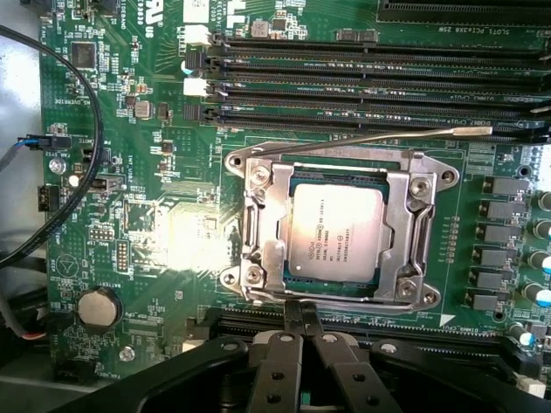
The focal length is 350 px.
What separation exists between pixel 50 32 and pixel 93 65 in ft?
0.08

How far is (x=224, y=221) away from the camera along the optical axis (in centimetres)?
16.2

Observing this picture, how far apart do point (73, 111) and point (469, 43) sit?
17.9 centimetres

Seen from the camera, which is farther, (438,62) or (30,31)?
(30,31)

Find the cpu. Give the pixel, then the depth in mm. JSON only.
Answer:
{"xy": [333, 231], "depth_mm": 150}

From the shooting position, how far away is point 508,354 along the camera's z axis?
0.484 ft

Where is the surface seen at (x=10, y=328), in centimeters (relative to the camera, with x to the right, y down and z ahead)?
(-11.6, 5.3, 14.7)

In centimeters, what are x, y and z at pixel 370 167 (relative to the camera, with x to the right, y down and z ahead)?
(4.2, -1.7, 15.1)

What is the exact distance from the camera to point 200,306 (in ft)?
0.56

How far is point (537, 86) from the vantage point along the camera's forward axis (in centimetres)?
13.8

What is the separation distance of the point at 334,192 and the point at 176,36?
0.323ft

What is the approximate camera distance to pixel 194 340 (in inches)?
6.09

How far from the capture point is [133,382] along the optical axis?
0.08 metres

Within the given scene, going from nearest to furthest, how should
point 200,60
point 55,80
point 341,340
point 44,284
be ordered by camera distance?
point 341,340 → point 200,60 → point 55,80 → point 44,284

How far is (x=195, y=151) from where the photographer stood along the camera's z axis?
15.9cm

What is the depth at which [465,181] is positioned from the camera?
150 mm

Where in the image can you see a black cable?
(99, 141)

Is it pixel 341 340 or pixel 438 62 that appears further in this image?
pixel 438 62

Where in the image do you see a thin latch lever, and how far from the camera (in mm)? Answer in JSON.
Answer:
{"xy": [406, 134], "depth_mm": 146}

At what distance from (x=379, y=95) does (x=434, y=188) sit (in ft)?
0.15
